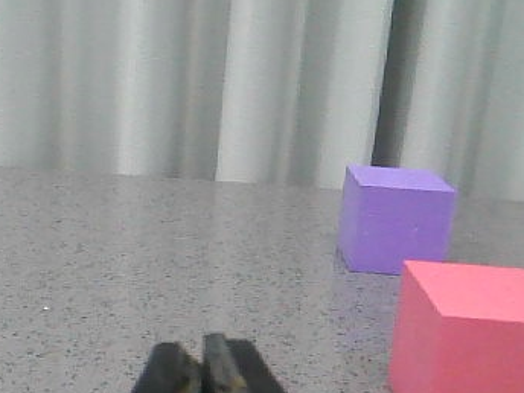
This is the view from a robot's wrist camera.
[request] Please give distance of the purple cube @ (396, 209) from the pinkish-red block @ (494, 346).
A: 20.1 centimeters
B: 38.5 centimeters
C: 5.5 centimeters
D: 10.5 centimeters
[reply] A: 20.1 centimeters
[request] Determine whether the purple cube is narrower than 10 centimeters.
A: No
B: Yes
[reply] B: Yes
[request] Can you tell me whether the purple cube or the pinkish-red block is closer to the camera?
A: the pinkish-red block
B: the purple cube
[reply] A: the pinkish-red block
